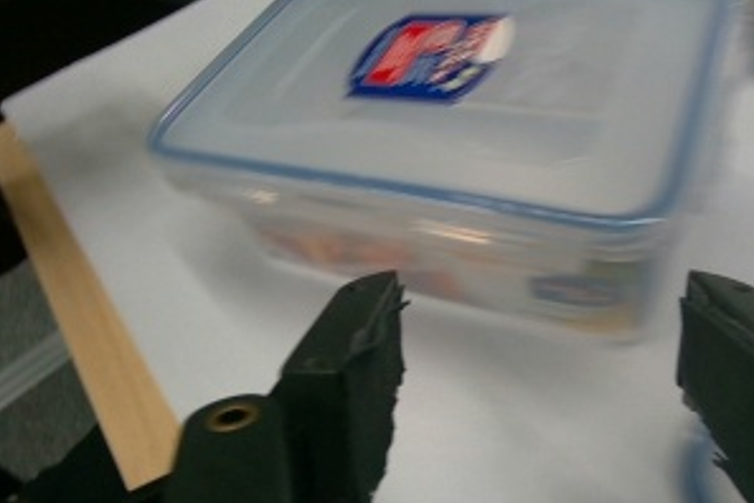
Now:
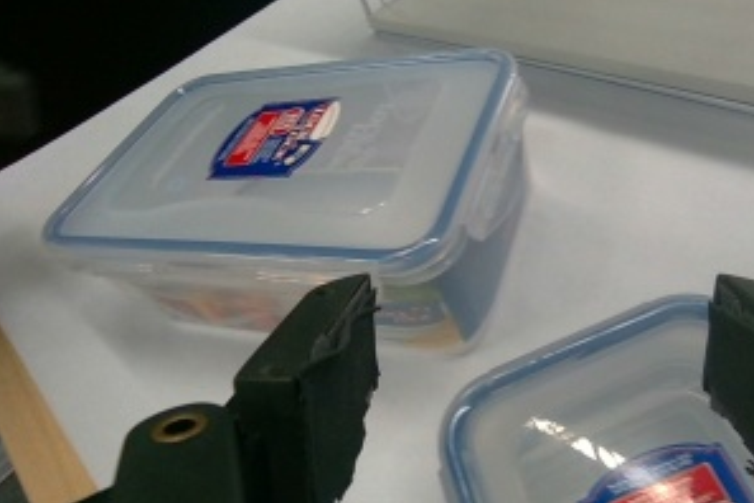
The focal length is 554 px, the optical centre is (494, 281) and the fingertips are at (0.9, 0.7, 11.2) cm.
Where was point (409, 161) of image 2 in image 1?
[609, 106]
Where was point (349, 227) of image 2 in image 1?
[534, 180]
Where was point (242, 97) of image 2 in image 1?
[380, 1]
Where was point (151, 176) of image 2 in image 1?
[272, 86]
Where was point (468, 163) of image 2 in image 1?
[695, 122]
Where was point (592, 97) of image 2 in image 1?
out of view
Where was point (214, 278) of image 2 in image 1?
[351, 220]
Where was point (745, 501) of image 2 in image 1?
out of view
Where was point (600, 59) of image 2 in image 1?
out of view
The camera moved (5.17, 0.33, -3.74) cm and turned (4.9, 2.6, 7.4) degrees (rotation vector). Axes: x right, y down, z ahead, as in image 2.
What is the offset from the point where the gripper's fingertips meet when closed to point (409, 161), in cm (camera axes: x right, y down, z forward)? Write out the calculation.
Same point in image 1: (609, 106)
Lens distortion: small
Corrected for the turn = (609, 106) rotated by (-4.9, -2.6, -7.4) degrees = (561, 147)
Shift in x = 561 − 409 = 152 px
Pixels from centre = 561 − 494 = 67 px
Depth = (focal length × move right − pixels from centre × move ahead) / shift = (554 × 5.17 − 67 × (-3.74)) / 152 = (2864.18 − (-250.58)) / 152 = 3114.76 / 152 = 20.5 cm
Right of the camera = (x − centre x) × depth / focal length = (409 − 494) × 20.5 / 554 = -3.1 cm
Down from the camera = (y − centre y) × depth / focal length = (161 − 281) × 20.5 / 554 = -4.4 cm
From the fingertips = (right, down, depth) − fingertips = (-3.1, -4.4, 20.5) − (0.9, 0.7, 11.2) = (-4.0, -5.1, 9.3) cm
Between the fingers? no
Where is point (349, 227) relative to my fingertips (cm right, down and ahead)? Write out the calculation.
Same point in image 1: (534, 180)
Lens distortion: small
Corrected for the turn = (534, 180) rotated by (-4.9, -2.6, -7.4) degrees = (498, 226)
Shift in x = 498 − 349 = 149 px
Pixels from centre = 498 − 494 = 4 px
Depth = (focal length × move right − pixels from centre × move ahead) / shift = (554 × 5.17 − 4 × (-3.74)) / 149 = (2864.18 − (-14.96)) / 149 = 2879.14 / 149 = 19.3 cm
Right of the camera = (x − centre x) × depth / focal length = (349 − 494) × 19.3 / 554 = -5.1 cm
Down from the camera = (y − centre y) × depth / focal length = (227 − 281) × 19.3 / 554 = -1.9 cm
From the fingertips = (right, down, depth) − fingertips = (-5.1, -1.9, 19.3) − (0.9, 0.7, 11.2) = (-6.0, -2.6, 8.1) cm
Between the fingers? no
